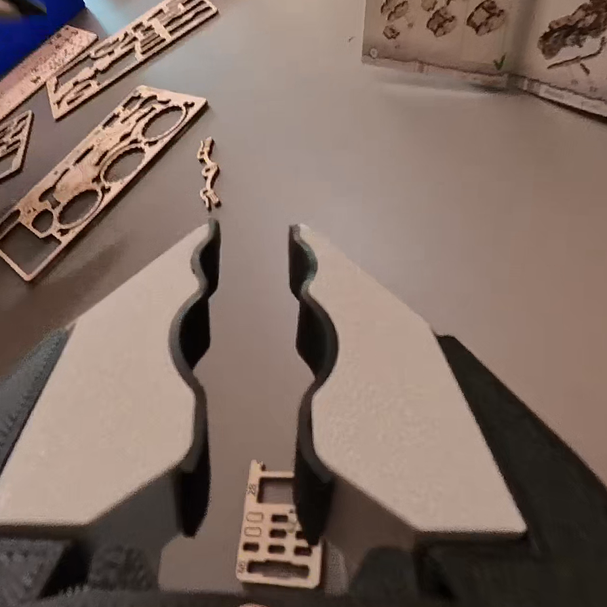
I need to know which is nearer the camera, the spot at pixel (x=171, y=367) or the spot at pixel (x=114, y=250). The spot at pixel (x=171, y=367).
I need to know which is nearer the camera, the spot at pixel (x=352, y=400) or the spot at pixel (x=399, y=252). The spot at pixel (x=352, y=400).
I need to know which is nearer the camera, the spot at pixel (x=280, y=489) or the spot at pixel (x=570, y=95). The spot at pixel (x=280, y=489).
The spot at pixel (x=171, y=367) and the spot at pixel (x=271, y=341): distance? 5.4 inches.
